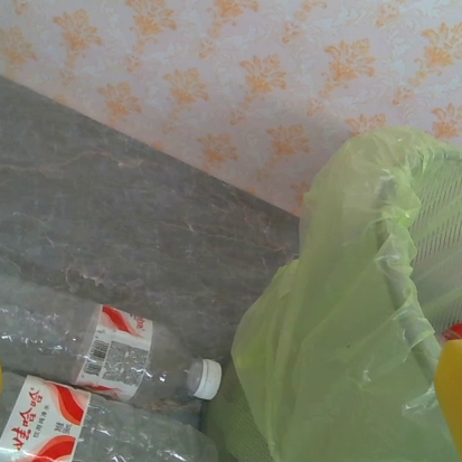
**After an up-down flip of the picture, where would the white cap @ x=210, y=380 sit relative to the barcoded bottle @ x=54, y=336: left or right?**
Right.

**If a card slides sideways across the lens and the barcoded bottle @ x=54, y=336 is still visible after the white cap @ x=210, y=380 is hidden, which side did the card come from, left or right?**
Right.

